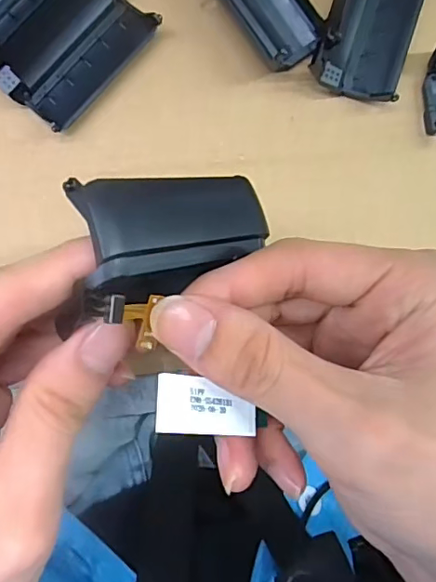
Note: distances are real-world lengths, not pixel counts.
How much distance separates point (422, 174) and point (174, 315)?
17.8 centimetres

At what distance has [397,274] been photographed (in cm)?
15.2

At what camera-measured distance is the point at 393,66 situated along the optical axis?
0.251 m

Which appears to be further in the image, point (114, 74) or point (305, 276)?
point (114, 74)

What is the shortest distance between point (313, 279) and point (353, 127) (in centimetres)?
13.4

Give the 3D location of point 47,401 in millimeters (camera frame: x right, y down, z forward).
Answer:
(-46, 30, 141)

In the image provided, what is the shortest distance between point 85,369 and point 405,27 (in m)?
0.222

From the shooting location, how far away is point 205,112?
0.809 ft

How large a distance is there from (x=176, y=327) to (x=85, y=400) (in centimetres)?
3.4

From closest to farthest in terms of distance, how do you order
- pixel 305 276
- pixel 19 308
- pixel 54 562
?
pixel 19 308 < pixel 305 276 < pixel 54 562

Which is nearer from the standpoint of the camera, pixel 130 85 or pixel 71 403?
pixel 71 403

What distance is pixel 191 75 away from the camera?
0.796 ft

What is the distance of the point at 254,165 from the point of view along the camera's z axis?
0.823 feet

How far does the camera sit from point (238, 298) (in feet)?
0.506

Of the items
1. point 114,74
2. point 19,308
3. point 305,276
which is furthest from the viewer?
point 114,74

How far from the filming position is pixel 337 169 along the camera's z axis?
259 mm

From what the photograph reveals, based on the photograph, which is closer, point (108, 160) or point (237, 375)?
point (237, 375)

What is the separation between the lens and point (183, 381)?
0.495 ft

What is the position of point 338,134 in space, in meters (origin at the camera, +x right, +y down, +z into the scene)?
(0.060, -0.078, 0.258)

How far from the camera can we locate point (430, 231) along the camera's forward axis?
0.864ft

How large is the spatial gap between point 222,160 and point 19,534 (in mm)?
179

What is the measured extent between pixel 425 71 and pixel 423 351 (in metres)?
0.173

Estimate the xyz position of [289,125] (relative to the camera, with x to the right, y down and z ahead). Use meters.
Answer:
(0.035, -0.081, 0.254)
